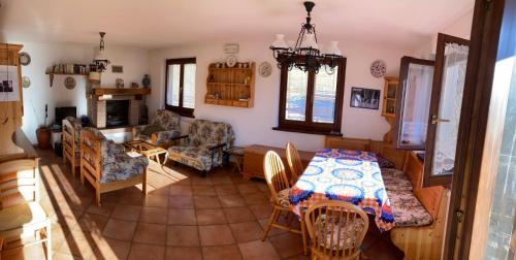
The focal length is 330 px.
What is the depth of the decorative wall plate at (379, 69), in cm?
454.3
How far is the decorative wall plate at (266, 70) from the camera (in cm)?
523.4
